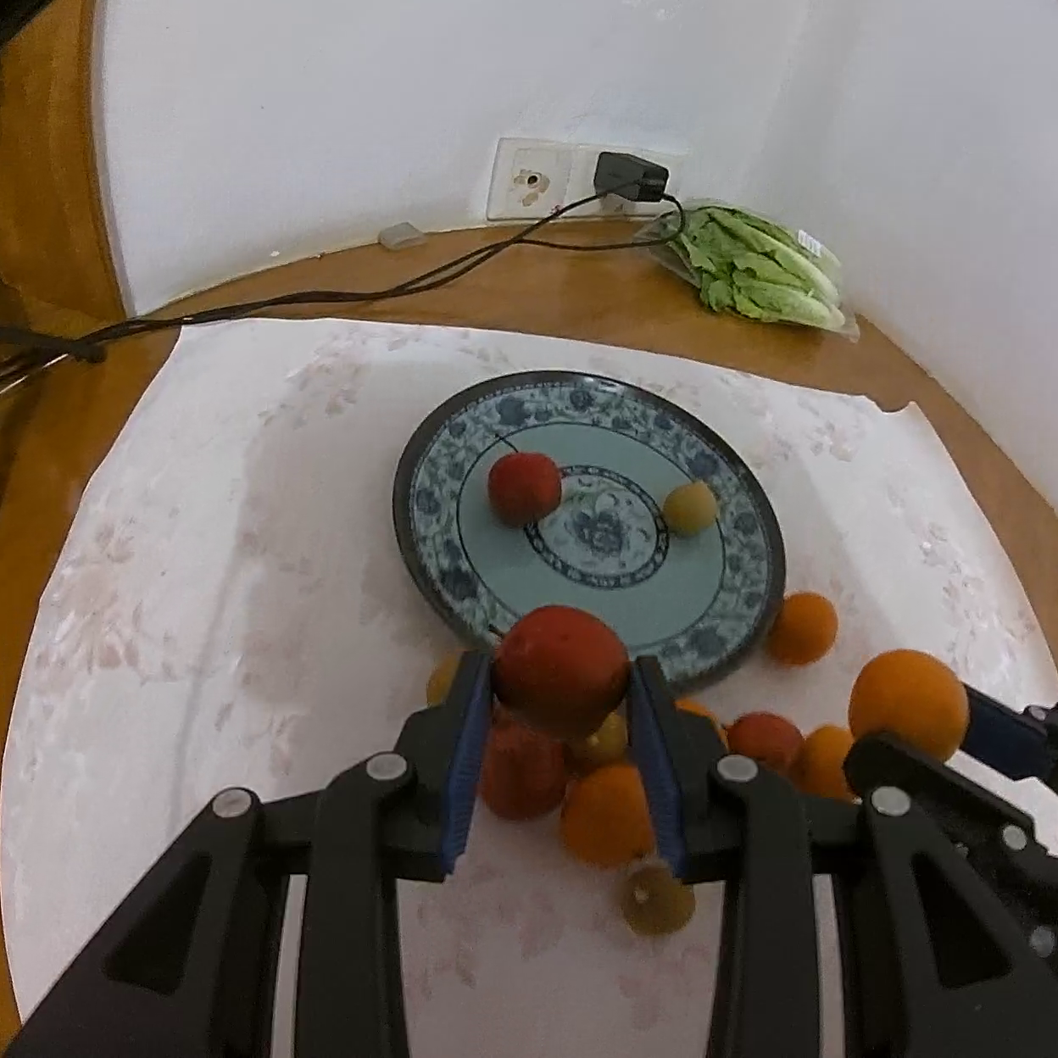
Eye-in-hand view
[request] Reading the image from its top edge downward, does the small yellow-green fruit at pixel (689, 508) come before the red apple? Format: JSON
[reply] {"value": "yes"}
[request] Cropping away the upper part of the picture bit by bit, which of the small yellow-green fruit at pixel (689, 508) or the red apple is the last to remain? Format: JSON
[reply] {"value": "the red apple"}
